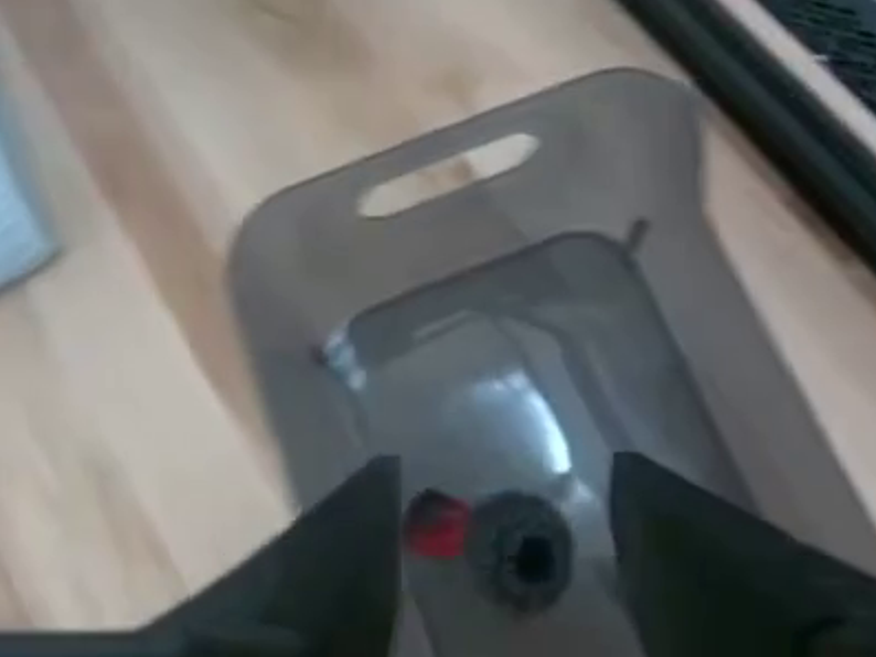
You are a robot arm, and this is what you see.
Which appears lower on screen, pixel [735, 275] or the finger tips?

the finger tips

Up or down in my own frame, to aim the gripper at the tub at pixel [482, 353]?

down

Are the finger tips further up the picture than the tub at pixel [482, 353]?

no

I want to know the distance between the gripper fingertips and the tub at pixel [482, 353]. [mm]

160

